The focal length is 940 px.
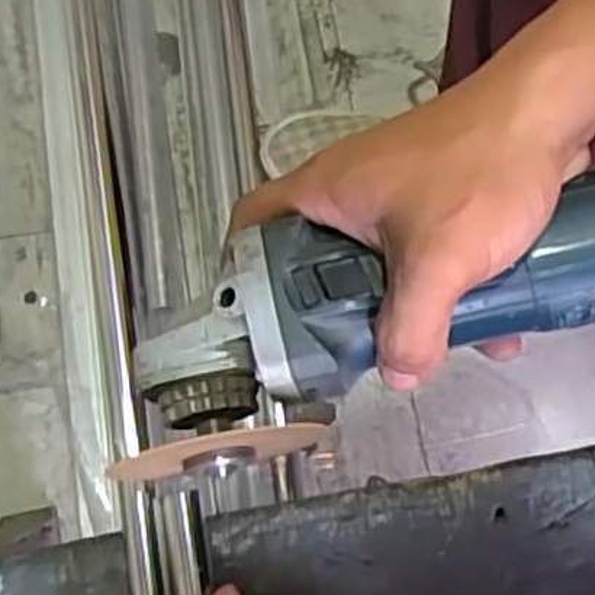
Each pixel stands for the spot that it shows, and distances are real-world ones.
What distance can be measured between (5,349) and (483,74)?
594 mm

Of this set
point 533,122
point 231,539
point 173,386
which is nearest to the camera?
point 533,122

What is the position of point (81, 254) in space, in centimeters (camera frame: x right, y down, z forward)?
(-20.1, -4.0, 86.8)

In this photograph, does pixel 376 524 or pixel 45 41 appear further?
pixel 45 41

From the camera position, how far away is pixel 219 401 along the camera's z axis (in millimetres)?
377

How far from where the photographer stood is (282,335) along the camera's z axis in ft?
1.187

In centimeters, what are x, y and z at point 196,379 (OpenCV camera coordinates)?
(-4.0, 3.3, 37.5)

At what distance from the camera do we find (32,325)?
0.840 metres

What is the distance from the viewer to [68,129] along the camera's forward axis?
2.942 feet

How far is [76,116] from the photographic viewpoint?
899 millimetres

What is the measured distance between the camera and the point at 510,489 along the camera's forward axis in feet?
1.447

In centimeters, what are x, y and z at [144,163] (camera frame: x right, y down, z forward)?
(-14.3, -12.6, 87.1)

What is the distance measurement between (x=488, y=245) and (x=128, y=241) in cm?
58.2

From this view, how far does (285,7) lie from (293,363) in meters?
0.669

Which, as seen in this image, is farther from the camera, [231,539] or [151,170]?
[151,170]

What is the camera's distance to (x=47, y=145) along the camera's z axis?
2.927 feet

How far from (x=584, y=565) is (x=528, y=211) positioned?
181mm

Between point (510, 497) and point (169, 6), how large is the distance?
683mm

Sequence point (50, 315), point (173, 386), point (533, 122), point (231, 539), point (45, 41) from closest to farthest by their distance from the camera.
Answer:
point (533, 122)
point (173, 386)
point (231, 539)
point (50, 315)
point (45, 41)

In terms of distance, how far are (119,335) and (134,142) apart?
7.24 inches

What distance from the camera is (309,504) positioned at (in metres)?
0.439

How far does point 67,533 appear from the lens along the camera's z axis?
792 millimetres

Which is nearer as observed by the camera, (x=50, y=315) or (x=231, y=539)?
(x=231, y=539)
